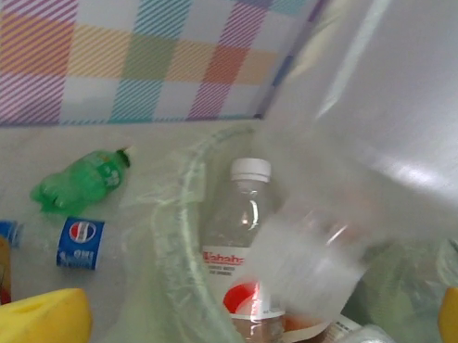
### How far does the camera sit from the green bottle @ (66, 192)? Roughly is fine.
Somewhere near 45 cm.

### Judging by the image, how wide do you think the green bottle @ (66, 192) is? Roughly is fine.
Somewhere near 6 cm.

